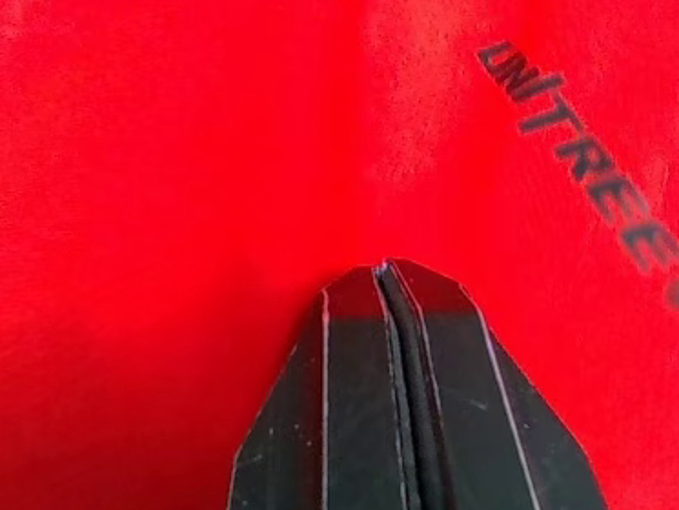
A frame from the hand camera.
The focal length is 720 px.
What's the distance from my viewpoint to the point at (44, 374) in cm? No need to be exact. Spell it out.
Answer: nine centimetres
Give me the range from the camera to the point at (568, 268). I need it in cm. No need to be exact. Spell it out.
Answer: ten centimetres
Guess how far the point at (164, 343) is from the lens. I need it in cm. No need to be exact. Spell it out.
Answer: nine centimetres
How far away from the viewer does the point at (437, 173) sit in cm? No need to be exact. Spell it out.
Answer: ten centimetres
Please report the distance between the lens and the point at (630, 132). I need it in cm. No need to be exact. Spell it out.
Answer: ten centimetres
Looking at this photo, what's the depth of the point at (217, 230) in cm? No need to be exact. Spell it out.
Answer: ten centimetres
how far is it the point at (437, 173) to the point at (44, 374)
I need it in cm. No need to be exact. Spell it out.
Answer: six centimetres
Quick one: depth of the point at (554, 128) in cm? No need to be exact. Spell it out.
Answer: ten centimetres
